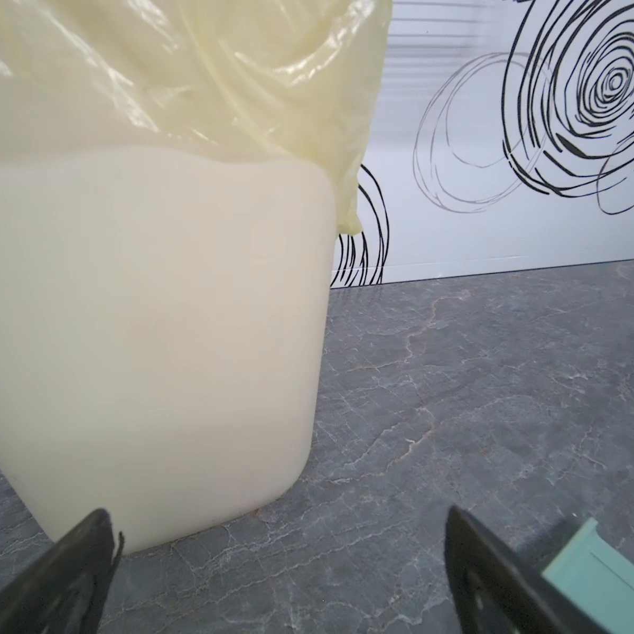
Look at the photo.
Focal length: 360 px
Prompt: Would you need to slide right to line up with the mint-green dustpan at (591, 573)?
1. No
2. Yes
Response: 2.

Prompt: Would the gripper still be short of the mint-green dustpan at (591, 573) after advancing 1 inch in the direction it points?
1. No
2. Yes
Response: 2.

